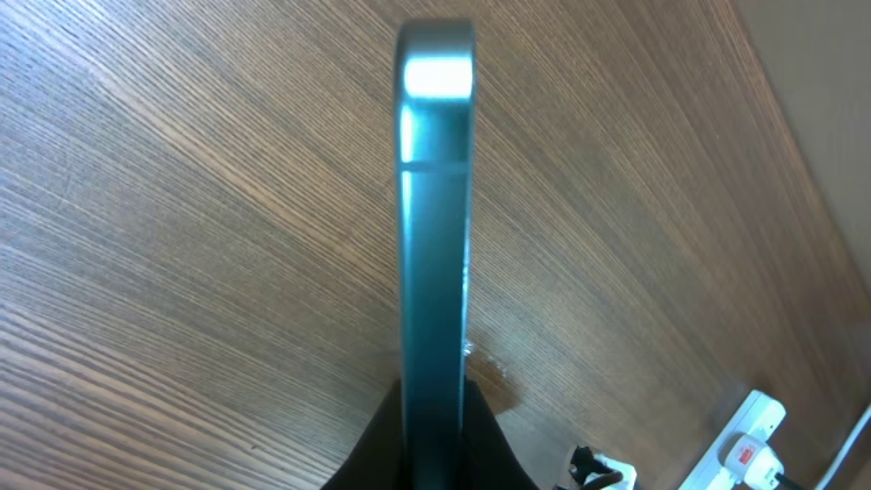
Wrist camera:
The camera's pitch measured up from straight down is 27°.
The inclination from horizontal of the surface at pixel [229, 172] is 0°.
